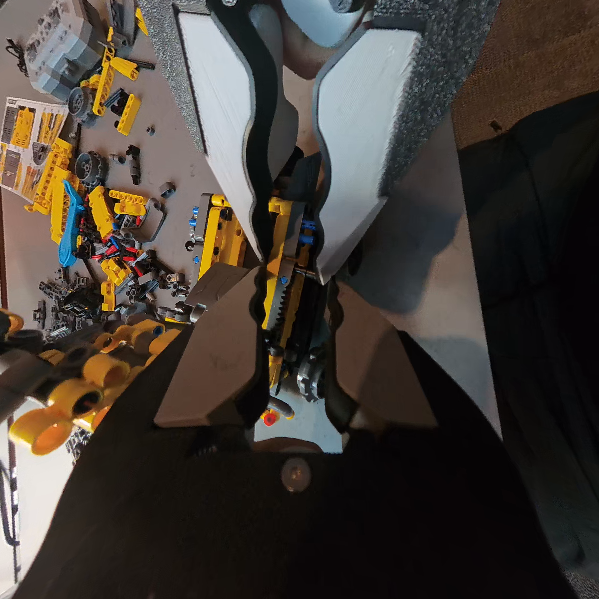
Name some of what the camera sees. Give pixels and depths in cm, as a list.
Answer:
- grey sprocket (311, 379): 15.0 cm
- printed sheet (19, 146): 35.8 cm
- grey table (421, 259): 16.2 cm

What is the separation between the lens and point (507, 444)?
0.234 meters

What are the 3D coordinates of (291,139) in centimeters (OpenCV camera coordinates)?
(-0.4, -8.6, 13.5)

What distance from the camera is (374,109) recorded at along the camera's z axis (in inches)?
2.80

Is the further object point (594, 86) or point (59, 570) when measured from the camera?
point (594, 86)

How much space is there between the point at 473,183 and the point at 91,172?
0.405 metres

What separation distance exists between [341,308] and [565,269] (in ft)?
0.732

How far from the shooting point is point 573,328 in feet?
0.647

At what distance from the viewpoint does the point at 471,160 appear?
0.889 feet

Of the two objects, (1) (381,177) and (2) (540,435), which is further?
(2) (540,435)

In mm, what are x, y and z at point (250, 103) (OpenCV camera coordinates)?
(-16, -64, 82)

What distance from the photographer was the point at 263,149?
104 mm

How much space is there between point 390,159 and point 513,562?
9.4 centimetres

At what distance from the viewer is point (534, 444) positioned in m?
0.221

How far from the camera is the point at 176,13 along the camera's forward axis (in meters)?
0.074

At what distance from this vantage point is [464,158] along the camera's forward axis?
28.1cm

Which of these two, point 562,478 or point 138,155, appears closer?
point 562,478

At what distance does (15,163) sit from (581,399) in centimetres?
70.8
